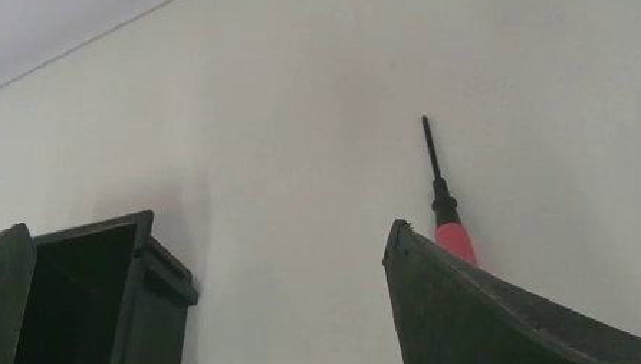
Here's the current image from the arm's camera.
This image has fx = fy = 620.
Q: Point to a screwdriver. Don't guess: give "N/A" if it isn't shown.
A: (446, 209)
